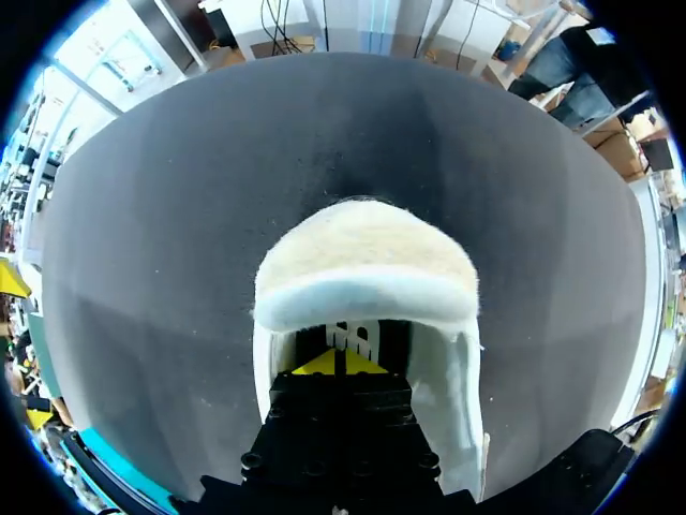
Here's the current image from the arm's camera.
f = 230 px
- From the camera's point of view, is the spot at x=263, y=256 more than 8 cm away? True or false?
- true
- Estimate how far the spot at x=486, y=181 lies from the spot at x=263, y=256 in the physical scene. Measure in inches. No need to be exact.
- approximately 7 in
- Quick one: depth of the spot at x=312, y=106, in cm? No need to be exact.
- approximately 16 cm
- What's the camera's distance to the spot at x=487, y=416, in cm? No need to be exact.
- approximately 14 cm
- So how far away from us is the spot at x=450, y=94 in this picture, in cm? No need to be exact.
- approximately 16 cm
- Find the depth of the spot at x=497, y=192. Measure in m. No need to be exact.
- approximately 0.15 m
